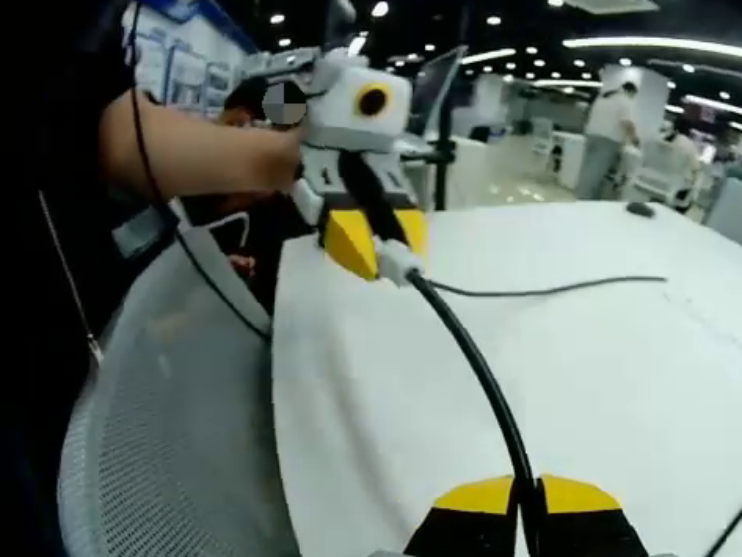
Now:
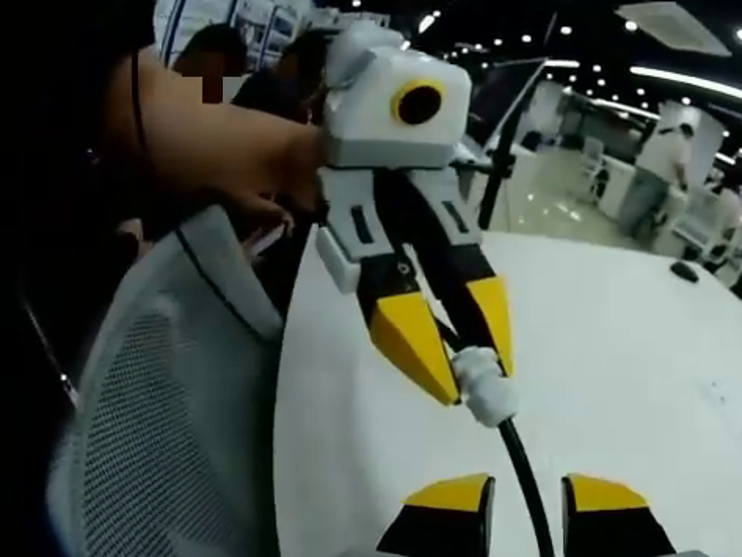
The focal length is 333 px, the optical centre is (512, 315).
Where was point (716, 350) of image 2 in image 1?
[680, 268]
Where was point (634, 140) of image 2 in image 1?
[581, 111]
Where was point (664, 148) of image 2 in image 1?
[610, 110]
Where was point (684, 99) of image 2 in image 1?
[623, 60]
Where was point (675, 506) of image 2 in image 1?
[657, 395]
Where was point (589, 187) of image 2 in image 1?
[544, 165]
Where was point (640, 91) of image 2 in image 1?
[579, 63]
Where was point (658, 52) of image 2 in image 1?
[586, 21]
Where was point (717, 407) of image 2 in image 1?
[688, 311]
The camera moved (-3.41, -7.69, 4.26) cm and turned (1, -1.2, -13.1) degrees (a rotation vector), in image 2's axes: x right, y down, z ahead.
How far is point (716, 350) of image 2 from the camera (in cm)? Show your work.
Same point in image 1: (680, 268)
Lens distortion: too large to triangulate
Depth ~ 58.3 cm
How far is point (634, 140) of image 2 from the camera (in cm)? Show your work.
Same point in image 1: (581, 111)
Lens distortion: too large to triangulate
Depth ~ 499.8 cm
